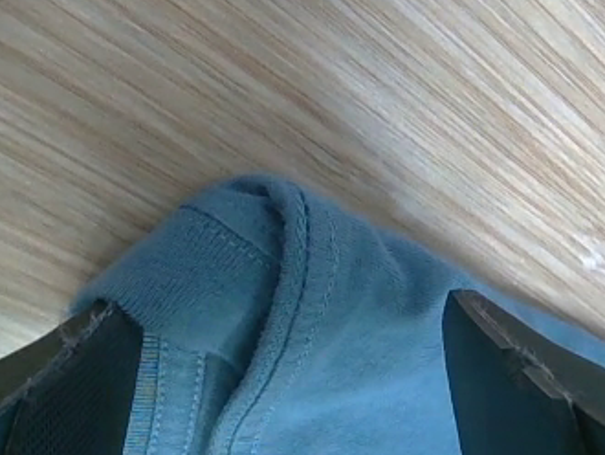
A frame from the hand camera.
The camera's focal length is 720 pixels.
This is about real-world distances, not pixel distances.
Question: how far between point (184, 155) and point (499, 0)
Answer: 7.2 centimetres

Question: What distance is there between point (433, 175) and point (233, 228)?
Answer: 4.8 centimetres

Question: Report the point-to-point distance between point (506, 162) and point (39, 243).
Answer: 10.3 centimetres

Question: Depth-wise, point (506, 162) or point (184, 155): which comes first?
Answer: point (184, 155)

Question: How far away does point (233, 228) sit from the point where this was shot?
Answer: 14.4 centimetres

